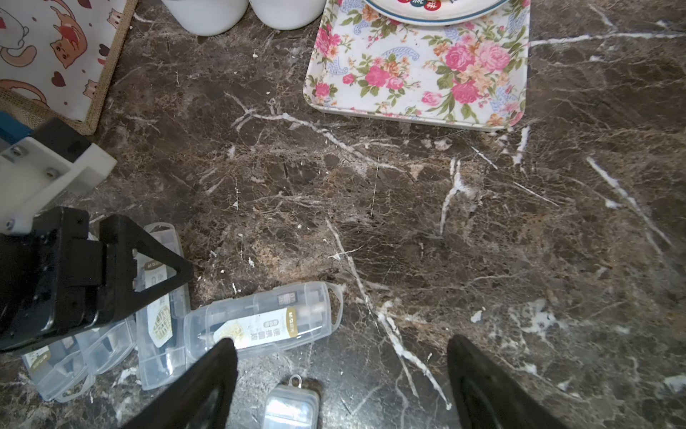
point [281, 388] camera depth ... 0.20 m.
point [442, 226] range from camera ... 0.22 m.
point [288, 313] range from camera ... 0.20 m.
range point [288, 313] to point [300, 138] ... 0.16 m.
point [300, 138] or point [318, 412] in front ... Point [318, 412].
